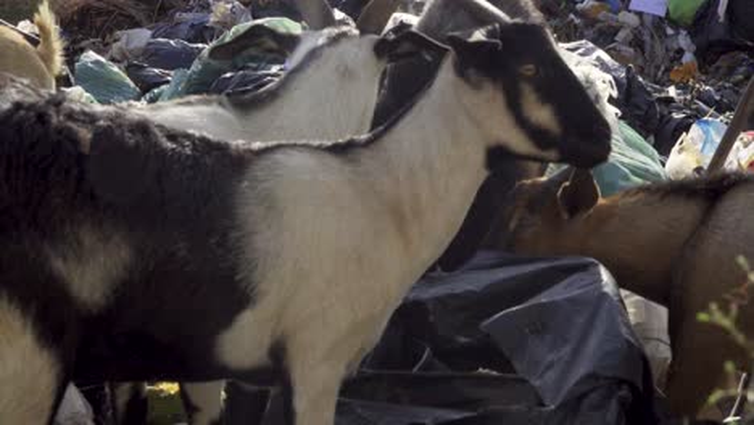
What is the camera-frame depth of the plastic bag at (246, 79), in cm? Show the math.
Edge pixels: (210, 89), (283, 70)
Physical size across the view ≈ 37.8 cm
Apparent size = sqrt((283 - 210)^2 + (89 - 70)^2) = 75 px
Focal length ≈ 1290 px
Distance from the camera = focal length * physical size / apparent size = 1290 * 37.8 / 75 = 650.2 cm
